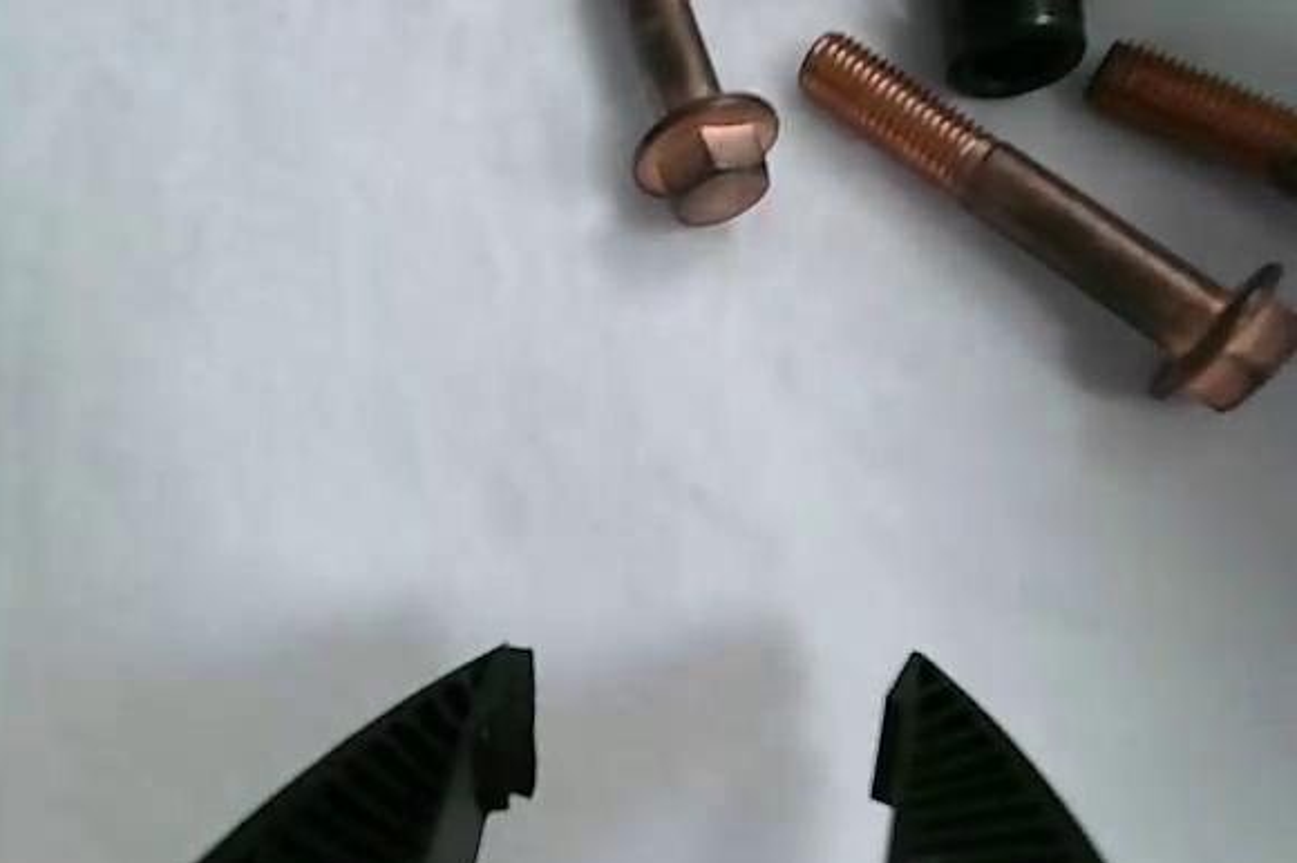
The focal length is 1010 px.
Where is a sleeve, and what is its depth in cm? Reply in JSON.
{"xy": [1011, 36], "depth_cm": 13.1}
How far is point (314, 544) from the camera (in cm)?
14.2
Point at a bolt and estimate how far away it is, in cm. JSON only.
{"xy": [698, 139], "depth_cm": 13.5}
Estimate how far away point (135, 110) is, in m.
0.15
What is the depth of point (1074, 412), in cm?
13.7
